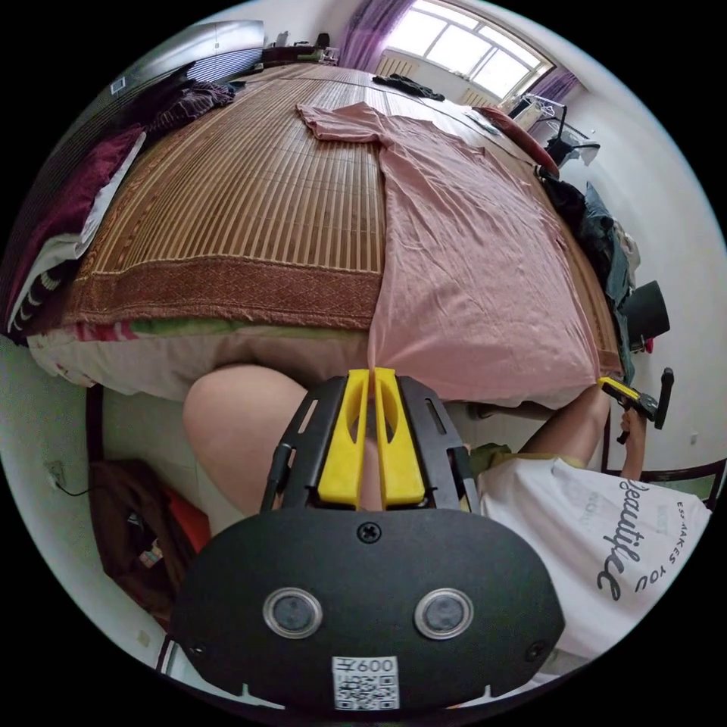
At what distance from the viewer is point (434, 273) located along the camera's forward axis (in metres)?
0.346

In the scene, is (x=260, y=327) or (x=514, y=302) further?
(x=514, y=302)

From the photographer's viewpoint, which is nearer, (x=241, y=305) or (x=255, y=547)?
(x=255, y=547)

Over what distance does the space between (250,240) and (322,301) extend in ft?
0.507

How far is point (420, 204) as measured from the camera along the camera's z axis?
0.368 m

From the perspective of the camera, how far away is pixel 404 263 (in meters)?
0.329

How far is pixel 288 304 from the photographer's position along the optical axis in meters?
0.271

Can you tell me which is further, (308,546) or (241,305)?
(241,305)

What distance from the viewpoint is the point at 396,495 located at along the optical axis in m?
0.063

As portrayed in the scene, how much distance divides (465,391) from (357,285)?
0.971ft

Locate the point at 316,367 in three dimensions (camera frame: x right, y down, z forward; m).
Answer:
(-0.080, -0.006, 0.331)

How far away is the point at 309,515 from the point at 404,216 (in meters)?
0.461

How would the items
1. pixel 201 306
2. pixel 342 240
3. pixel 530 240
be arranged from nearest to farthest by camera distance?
pixel 201 306, pixel 342 240, pixel 530 240

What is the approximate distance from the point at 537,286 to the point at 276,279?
66.3cm

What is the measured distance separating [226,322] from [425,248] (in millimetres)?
353

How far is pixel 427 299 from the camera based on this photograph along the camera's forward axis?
330 mm

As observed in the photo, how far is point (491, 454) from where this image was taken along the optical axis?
2.465 ft

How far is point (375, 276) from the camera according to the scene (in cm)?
31.2

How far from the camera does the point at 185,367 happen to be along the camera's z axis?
0.276m

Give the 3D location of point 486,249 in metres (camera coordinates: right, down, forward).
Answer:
(0.284, -0.291, 0.415)

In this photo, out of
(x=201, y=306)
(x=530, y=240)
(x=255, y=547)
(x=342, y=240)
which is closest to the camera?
(x=255, y=547)

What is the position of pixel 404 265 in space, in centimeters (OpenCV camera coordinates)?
(6.0, -17.7, 32.8)

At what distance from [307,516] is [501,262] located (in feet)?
1.972
